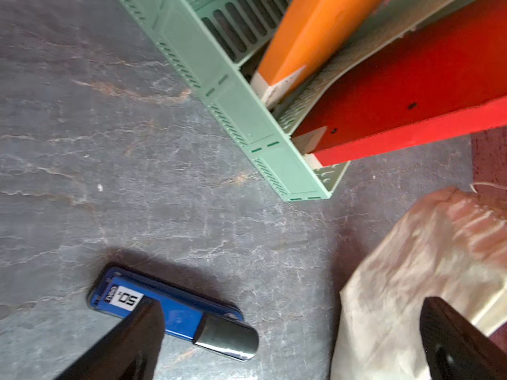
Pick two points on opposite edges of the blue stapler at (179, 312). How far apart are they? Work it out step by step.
Physical span ≈ 15.0 cm
Endpoints: (95, 283), (258, 340)
Span in the image = √((258 − 95)² + (340 − 283)²) = 173 px
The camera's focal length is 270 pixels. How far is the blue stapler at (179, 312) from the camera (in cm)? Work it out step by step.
Depth = focal length × physical span / span in the image = 270 × 15.0 / 173 = 23.4 cm
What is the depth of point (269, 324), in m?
0.33
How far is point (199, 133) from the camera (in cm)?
31.3
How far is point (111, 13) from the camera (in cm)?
27.5
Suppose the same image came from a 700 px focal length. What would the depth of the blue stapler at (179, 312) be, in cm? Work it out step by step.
Depth = focal length × physical span / span in the image = 700 × 15.0 / 173 = 60.7 cm
